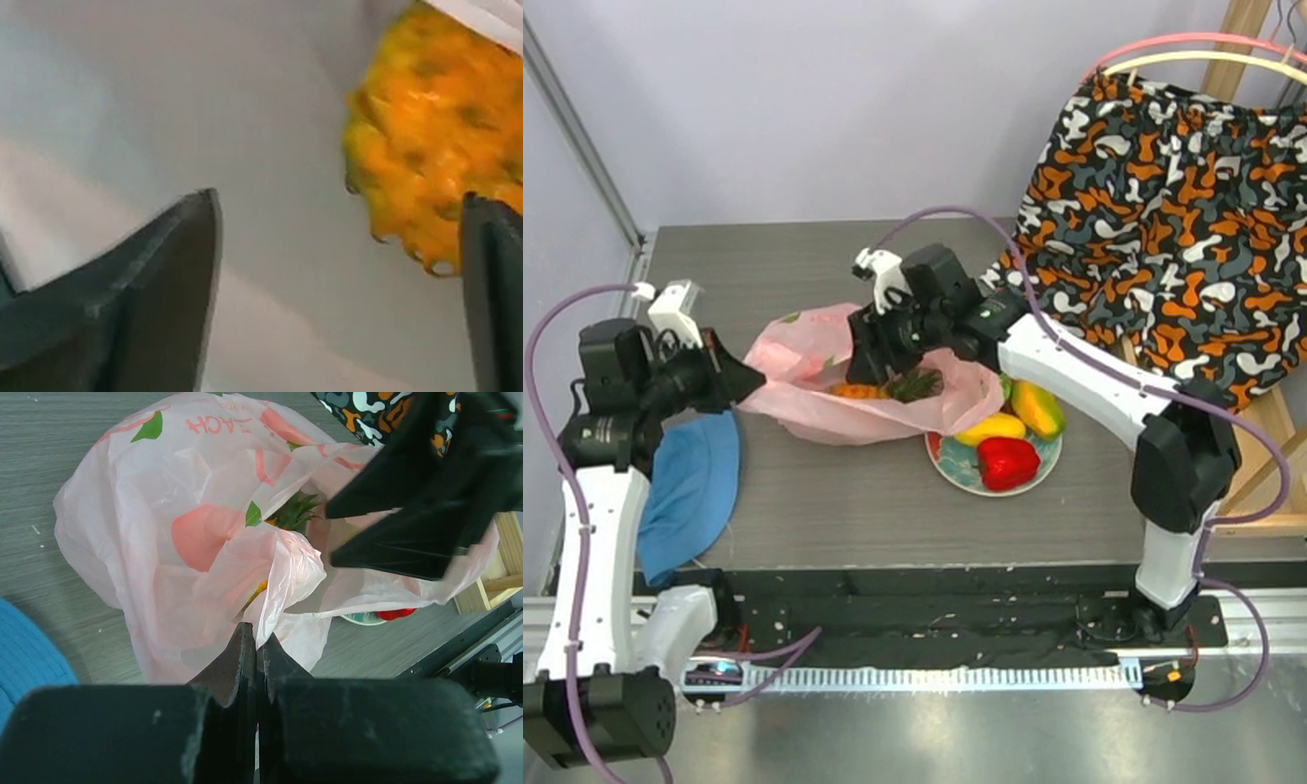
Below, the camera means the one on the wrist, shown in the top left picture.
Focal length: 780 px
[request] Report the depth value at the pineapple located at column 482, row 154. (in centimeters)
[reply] 21.9 centimeters.
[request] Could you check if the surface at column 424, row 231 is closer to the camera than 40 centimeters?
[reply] Yes.
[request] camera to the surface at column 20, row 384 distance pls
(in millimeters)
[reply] 71 millimeters.
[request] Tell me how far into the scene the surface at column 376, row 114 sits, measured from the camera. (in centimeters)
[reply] 24.1 centimeters.
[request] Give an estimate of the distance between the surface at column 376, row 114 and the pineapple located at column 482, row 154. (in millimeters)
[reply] 37 millimeters.
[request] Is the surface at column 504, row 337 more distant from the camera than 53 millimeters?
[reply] Yes.
